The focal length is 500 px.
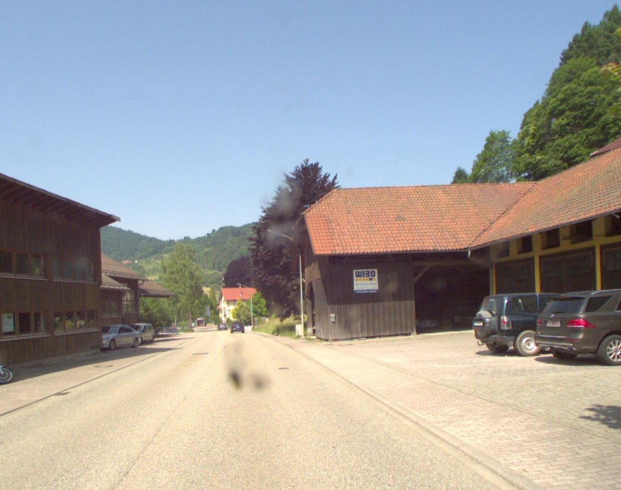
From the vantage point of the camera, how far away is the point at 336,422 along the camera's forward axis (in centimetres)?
717

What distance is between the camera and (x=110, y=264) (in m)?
39.6

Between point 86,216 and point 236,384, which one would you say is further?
point 86,216

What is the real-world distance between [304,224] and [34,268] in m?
16.1

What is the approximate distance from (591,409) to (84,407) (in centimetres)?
820

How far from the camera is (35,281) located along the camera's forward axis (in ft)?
64.7

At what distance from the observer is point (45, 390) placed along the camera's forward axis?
448 inches

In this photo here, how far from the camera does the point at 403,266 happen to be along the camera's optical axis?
27790 mm

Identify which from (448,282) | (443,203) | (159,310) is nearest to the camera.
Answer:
(443,203)

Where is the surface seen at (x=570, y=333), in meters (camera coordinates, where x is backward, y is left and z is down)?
(-12.74, -6.18, 2.18)

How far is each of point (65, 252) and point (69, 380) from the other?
10.4 m

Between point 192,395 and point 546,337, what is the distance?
9101 millimetres

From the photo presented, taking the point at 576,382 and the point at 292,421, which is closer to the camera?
the point at 292,421

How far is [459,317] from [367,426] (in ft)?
95.5

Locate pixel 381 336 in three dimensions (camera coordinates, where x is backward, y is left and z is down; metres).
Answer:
(-27.27, -3.71, 4.95)

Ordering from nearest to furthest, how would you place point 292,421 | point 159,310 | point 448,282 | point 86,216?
1. point 292,421
2. point 86,216
3. point 448,282
4. point 159,310

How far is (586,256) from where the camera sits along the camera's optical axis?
843 inches

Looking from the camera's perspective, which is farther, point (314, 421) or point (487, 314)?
point (487, 314)

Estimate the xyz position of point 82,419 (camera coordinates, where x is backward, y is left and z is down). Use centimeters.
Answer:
(-750, 374, 280)

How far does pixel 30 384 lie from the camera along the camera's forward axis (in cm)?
1292

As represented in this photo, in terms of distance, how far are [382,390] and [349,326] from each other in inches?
674

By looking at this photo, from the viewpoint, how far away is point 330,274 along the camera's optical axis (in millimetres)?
27152

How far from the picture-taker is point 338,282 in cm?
2723
